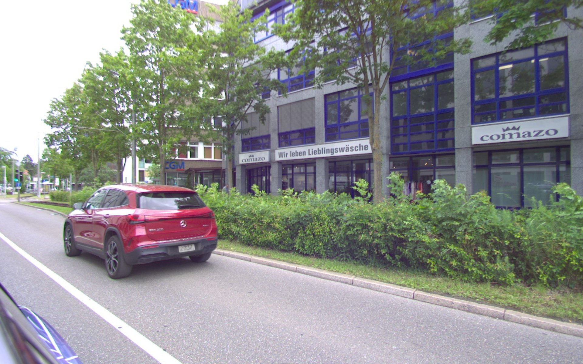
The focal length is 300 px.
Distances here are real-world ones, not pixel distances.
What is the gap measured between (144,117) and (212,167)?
982 centimetres

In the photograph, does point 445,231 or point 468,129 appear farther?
point 468,129

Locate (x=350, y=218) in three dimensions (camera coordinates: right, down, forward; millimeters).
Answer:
(1149, 652, 5463)

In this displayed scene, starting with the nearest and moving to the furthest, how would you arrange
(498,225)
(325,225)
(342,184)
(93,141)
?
(498,225) < (325,225) < (342,184) < (93,141)

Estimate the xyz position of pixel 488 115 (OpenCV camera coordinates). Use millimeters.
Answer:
(8366, -2640, 12566)

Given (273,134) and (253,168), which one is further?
(253,168)

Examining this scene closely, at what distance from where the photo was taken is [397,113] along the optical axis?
56.4 feet

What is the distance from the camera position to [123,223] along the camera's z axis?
4.78m

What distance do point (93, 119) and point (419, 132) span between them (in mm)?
31410

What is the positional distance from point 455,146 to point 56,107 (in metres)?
41.7

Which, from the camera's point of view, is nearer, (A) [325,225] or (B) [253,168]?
(A) [325,225]

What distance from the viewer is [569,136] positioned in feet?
35.5

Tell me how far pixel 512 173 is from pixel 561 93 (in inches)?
167

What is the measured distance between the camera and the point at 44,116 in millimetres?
34659

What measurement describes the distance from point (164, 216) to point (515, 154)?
52.6 feet

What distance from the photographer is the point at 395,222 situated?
4928mm

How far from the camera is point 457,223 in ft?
14.8

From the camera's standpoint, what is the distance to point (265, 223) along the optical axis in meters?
7.13

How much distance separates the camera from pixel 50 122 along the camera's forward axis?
3445 cm

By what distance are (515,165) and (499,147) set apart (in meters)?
1.04

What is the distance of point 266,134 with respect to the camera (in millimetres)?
21042

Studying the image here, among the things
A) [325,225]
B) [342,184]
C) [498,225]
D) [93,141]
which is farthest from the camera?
[93,141]

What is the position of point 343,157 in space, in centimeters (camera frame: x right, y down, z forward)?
(315, -129, 1686)
